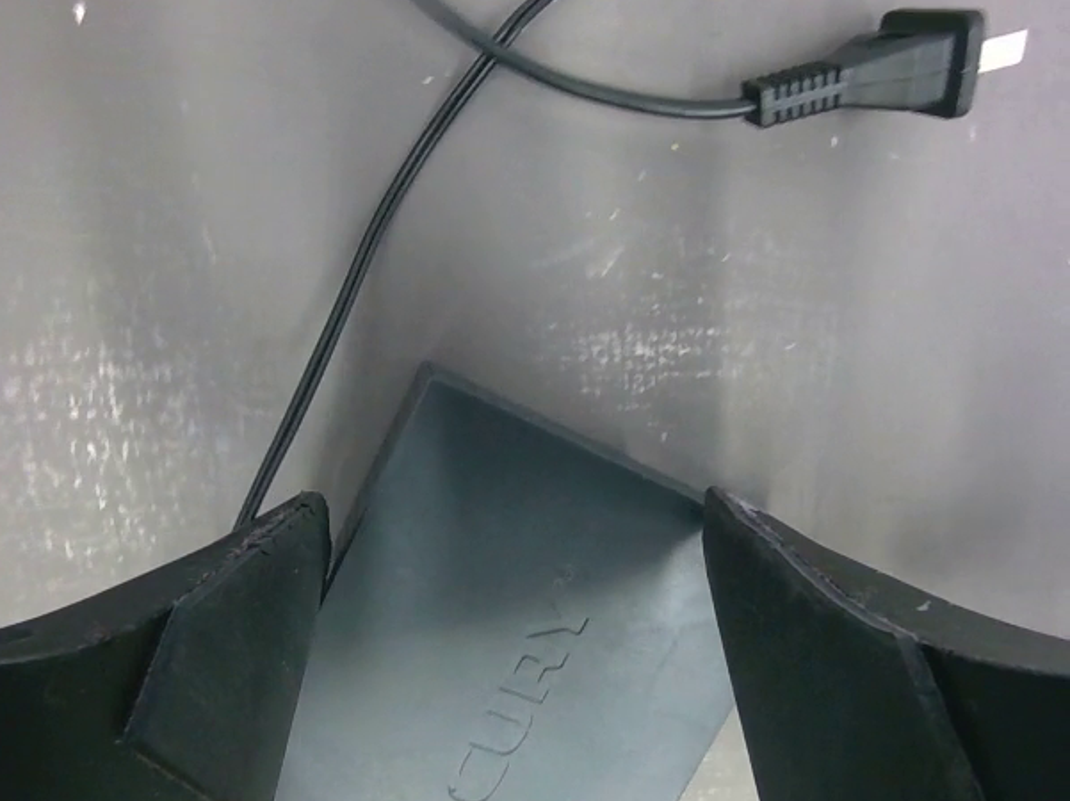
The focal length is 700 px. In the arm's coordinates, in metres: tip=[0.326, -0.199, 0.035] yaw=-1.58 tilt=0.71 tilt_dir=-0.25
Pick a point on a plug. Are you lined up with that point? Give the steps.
Plug: at (917, 66)
Where the gripper would land if lowered straight down: (513, 508)
Error right in the image ≈ 0.081 m
Error up in the image ≈ 0.090 m
Image right, in the arm's axes = (cos(yaw), sin(yaw)) = (cos(-1.58), sin(-1.58)) = (-0.009, -1.000)
Image up, in the arm's axes = (-sin(yaw), cos(yaw)) = (1.000, -0.009)
Move = error right × image right + error up × image up = 0.081 × (-0.009, -1.000) + 0.090 × (1.000, -0.009) = (0.089, -0.082) m
Goal = tip + move = (0.326, -0.199) + (0.089, -0.082) = (0.415, -0.281) m
Length of the move = √(0.089² + (-0.082)²) = 0.121 m
Lined up (within 0.02 m)? 0.121 ≥ 0.02, so no
